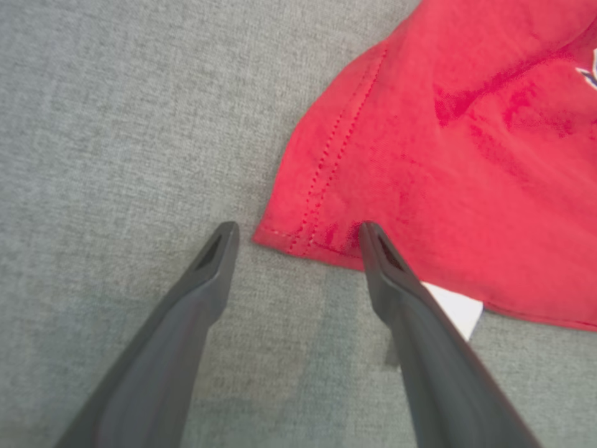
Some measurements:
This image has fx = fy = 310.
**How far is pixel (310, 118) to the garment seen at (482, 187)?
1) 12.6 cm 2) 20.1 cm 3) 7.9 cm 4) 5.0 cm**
3

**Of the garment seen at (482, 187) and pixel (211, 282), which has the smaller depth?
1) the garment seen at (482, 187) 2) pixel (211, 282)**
2

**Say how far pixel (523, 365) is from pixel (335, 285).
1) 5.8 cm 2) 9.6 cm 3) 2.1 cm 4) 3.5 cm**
2

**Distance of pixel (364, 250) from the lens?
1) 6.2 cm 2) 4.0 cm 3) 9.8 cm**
3

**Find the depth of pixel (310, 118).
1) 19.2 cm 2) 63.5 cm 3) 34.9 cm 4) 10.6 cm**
4

